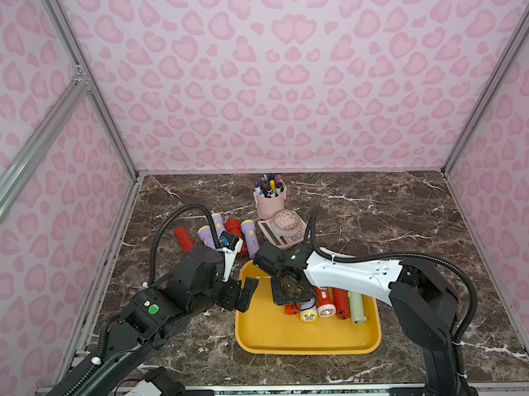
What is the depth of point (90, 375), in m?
0.438
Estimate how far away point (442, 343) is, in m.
0.490
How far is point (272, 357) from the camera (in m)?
0.822
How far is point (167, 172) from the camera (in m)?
1.264
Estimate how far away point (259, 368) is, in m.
0.807
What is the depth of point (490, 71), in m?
0.972
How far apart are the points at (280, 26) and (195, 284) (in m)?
0.711
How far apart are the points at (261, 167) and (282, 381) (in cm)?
73.3
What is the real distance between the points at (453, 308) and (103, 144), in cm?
107.8
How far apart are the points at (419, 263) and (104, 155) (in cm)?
101.1
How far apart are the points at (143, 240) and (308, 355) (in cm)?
60.8
